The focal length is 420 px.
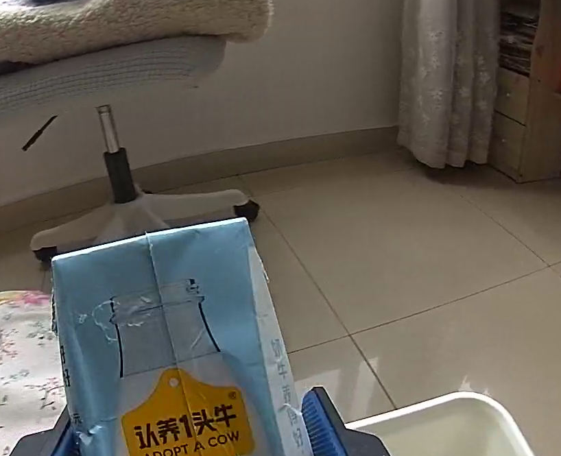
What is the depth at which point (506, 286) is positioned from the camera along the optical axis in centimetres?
84.3

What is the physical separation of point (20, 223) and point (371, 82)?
48.76 inches

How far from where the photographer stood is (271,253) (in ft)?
3.154

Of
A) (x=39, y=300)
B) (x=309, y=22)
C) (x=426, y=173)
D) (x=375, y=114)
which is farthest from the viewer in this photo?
(x=375, y=114)

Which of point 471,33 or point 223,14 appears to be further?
point 471,33

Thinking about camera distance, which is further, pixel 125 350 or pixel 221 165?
pixel 221 165

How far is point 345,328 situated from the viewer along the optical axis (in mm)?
757

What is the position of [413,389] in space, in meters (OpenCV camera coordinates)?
(0.227, 0.251, 0.633)

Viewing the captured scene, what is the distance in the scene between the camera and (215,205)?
3.332 ft

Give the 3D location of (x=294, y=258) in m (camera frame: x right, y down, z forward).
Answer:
(0.032, 0.067, 0.947)

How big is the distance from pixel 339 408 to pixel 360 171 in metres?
0.869

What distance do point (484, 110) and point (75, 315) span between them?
1.389 meters

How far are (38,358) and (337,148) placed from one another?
1213mm

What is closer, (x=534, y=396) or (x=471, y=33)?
(x=534, y=396)

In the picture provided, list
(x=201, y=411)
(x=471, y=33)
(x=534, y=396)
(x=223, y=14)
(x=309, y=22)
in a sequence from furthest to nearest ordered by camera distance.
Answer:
1. (x=309, y=22)
2. (x=471, y=33)
3. (x=534, y=396)
4. (x=223, y=14)
5. (x=201, y=411)

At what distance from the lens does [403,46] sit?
3.962 feet

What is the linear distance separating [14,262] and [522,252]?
133.9 cm

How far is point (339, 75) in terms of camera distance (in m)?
1.330

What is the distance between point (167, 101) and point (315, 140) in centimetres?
49.2

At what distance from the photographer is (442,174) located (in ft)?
4.336

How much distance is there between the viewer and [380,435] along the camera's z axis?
0.983 ft

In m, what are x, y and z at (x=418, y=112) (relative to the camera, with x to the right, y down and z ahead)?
(0.431, -0.361, 1.224)

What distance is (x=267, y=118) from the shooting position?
1318mm
